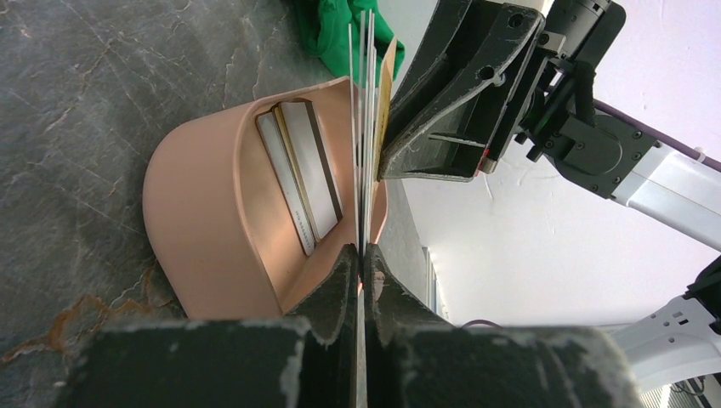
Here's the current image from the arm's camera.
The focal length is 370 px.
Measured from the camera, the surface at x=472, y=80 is 19.3 centimetres away.
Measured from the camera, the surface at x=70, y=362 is 9.5 centimetres away.
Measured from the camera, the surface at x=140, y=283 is 11.8 centimetres away.
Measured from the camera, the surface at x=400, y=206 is 55.5 centimetres away.
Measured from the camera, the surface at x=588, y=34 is 26.4 centimetres away.
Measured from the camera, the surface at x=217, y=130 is 11.5 centimetres away.
